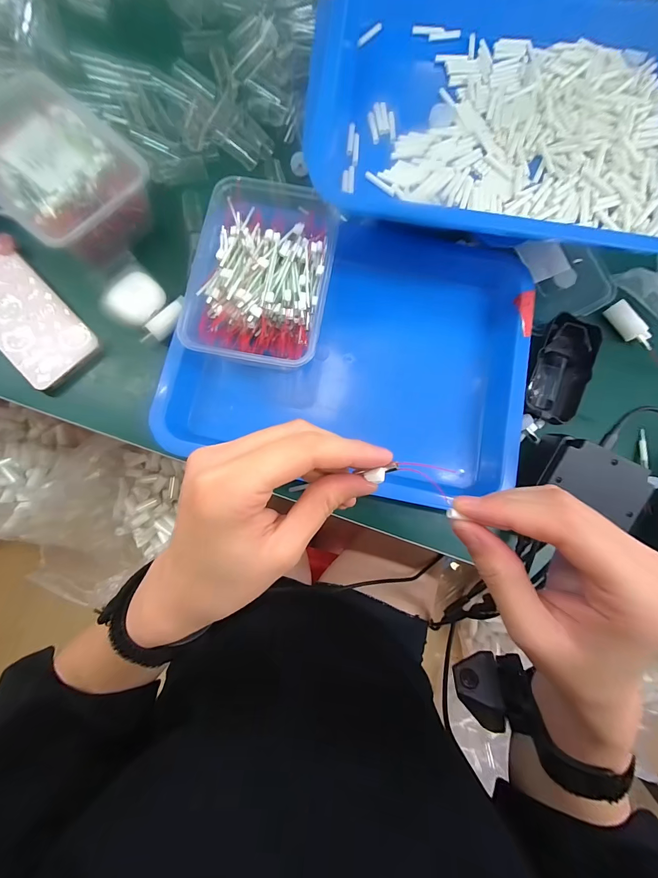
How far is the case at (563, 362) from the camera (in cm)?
33.6
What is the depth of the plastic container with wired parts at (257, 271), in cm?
32.2
